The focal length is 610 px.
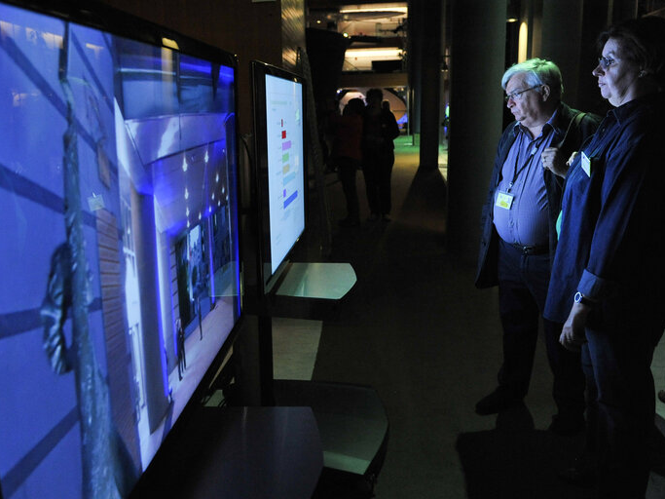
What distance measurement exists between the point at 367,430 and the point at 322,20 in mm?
34292

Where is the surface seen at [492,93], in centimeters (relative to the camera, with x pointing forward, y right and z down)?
(550, 146, -142)

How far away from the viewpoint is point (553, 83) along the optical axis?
97.9 inches

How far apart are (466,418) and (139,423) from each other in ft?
7.38

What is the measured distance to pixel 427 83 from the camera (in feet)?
46.5

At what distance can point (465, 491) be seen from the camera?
7.61ft

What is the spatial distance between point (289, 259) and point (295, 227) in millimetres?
132

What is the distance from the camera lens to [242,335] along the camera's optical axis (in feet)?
7.02

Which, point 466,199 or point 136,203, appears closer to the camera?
point 136,203

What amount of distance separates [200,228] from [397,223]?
6.57m

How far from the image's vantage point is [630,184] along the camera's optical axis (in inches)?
68.6

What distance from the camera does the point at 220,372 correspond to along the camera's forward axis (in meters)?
2.35

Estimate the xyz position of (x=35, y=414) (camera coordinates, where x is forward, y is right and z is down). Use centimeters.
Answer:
(61, -30, 16)

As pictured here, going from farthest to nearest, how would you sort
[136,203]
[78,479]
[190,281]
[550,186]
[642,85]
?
[550,186] → [642,85] → [190,281] → [136,203] → [78,479]

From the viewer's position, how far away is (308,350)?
12.3 feet

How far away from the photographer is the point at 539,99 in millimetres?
2490

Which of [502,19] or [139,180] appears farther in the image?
[502,19]

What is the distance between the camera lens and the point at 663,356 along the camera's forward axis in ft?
11.6

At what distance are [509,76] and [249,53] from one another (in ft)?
5.77

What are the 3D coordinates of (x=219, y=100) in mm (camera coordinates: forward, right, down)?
(1342, -249, -328)

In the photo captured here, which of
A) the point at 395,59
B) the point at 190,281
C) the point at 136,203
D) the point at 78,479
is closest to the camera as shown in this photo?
the point at 78,479

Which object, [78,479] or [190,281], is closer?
[78,479]

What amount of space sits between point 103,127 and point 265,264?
1.07m
